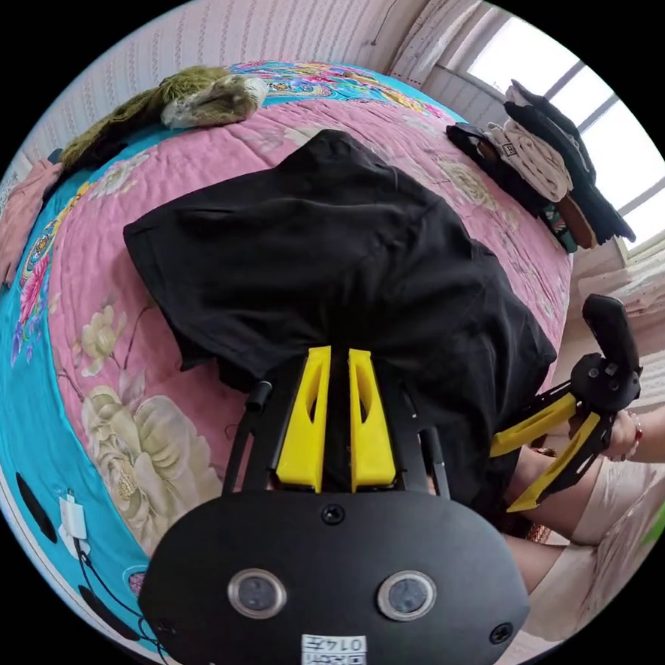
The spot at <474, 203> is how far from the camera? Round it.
32 centimeters
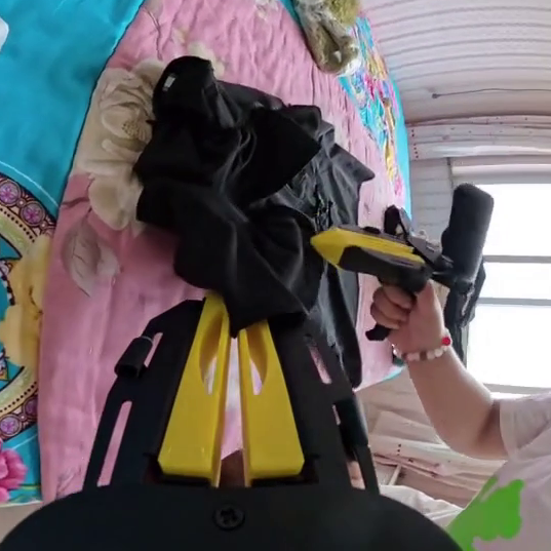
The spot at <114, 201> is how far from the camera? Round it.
18 centimeters
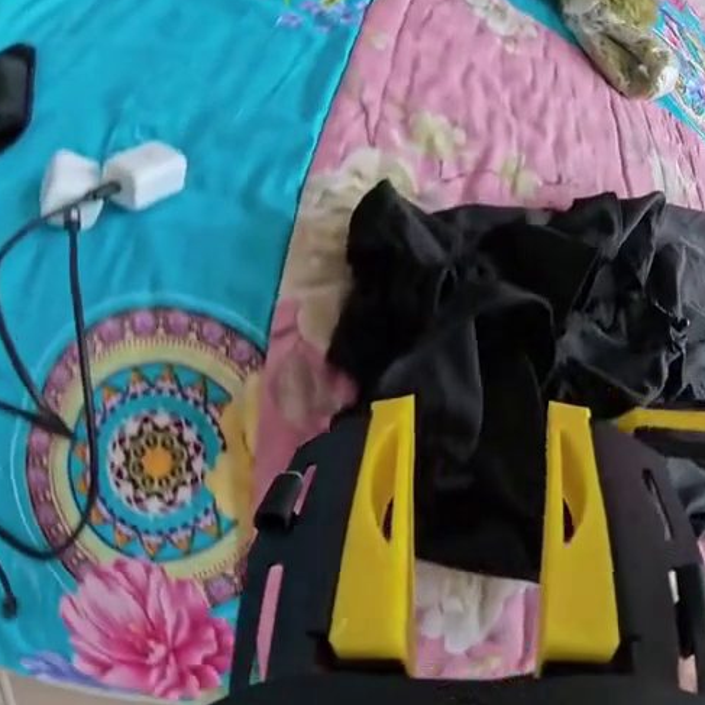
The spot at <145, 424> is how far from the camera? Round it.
23 centimeters
